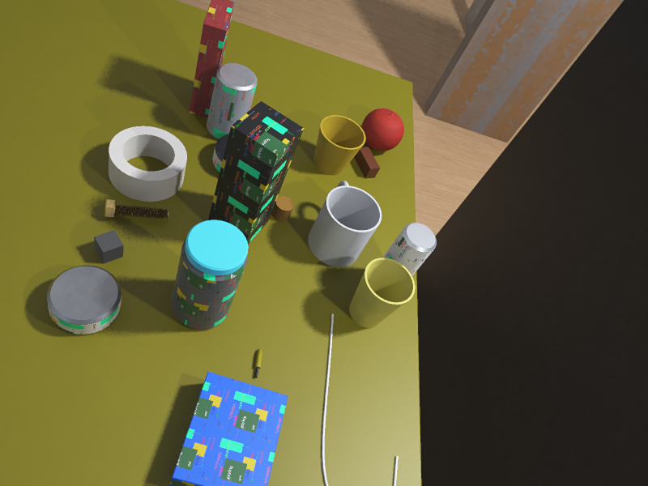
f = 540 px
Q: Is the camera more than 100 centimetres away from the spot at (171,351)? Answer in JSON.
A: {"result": false}
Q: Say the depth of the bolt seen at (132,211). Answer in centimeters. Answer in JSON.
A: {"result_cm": 78.2}
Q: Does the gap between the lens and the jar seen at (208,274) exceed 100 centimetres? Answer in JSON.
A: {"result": false}
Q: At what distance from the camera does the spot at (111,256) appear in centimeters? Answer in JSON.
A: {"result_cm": 73.6}
